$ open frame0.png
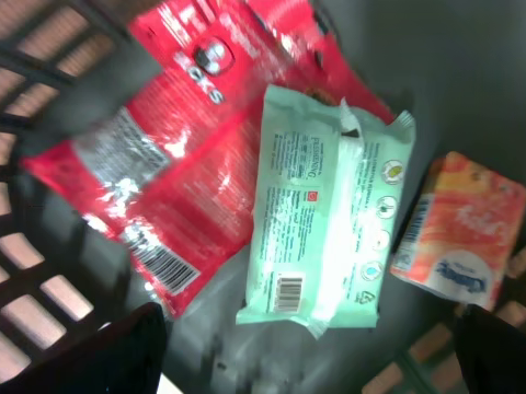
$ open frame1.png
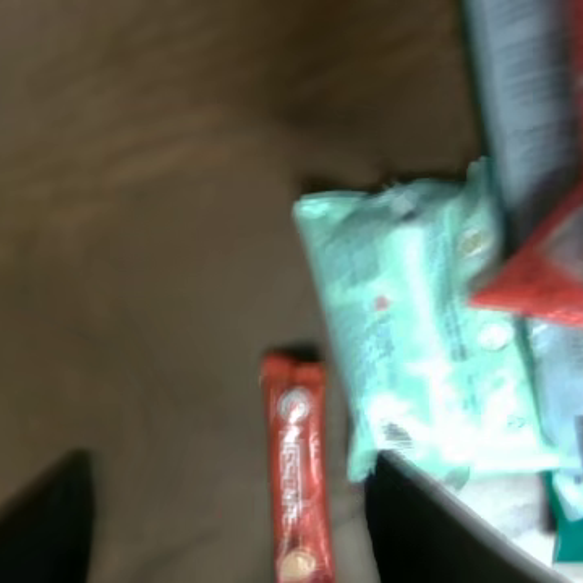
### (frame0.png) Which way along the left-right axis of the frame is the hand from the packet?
Left

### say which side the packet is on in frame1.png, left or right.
Right

